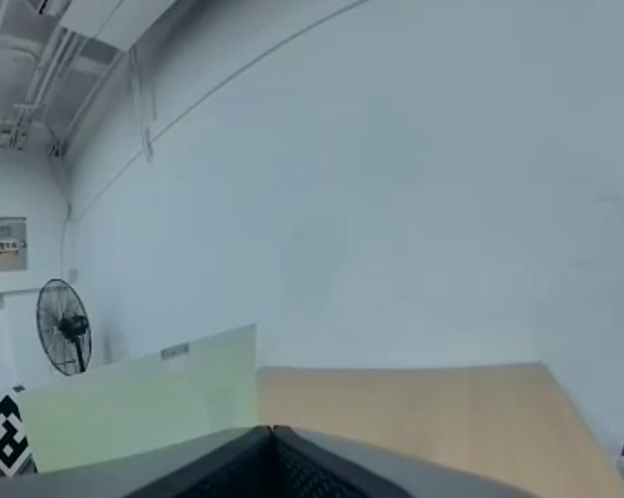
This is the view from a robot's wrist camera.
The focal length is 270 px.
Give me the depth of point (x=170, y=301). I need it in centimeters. 142.0 cm.
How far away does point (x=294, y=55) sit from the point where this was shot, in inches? 43.3 in from the camera.
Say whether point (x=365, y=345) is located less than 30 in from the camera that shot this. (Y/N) N
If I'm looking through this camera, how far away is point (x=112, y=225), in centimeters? 180.7 cm.
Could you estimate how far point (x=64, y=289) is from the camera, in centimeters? About 161.8 cm from the camera.
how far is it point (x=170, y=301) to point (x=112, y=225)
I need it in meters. The distance is about 0.957 m.
